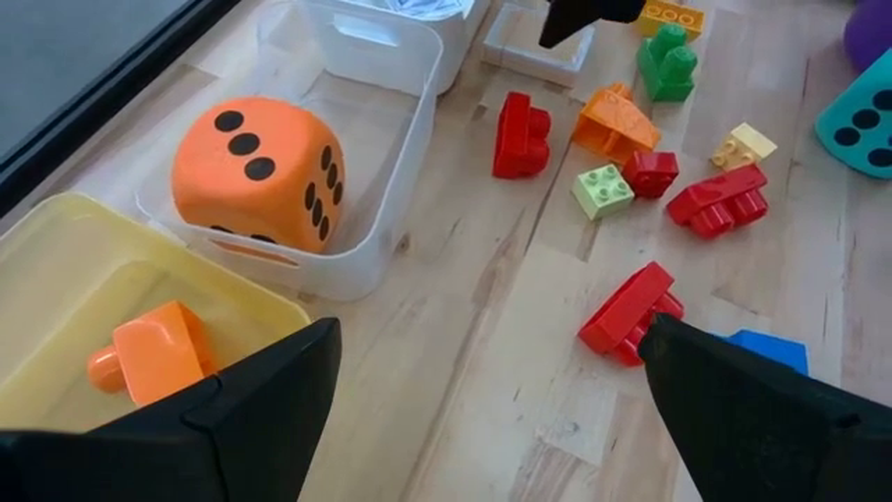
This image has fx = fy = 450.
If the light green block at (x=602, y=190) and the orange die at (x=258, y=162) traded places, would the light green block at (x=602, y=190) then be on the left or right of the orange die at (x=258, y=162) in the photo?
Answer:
left
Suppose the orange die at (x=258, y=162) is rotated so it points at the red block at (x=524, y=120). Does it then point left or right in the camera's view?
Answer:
right
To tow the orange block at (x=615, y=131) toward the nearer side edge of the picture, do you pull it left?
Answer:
no
